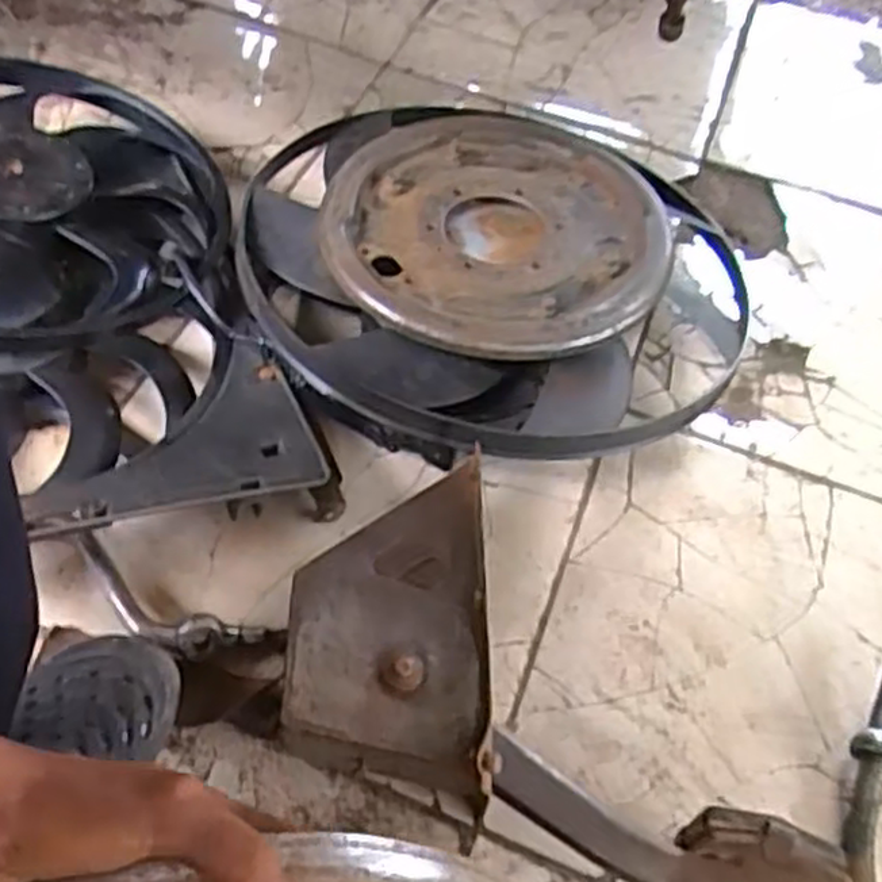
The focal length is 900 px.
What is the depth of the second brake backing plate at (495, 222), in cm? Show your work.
Edges: (316, 232), (673, 232)
Actual size ≈ 31.2 cm
Size in the image = 673 - 316 = 357 px
Distance = focal length × actual size / size in the image = 900 × 31.2 / 357 = 78.7 cm
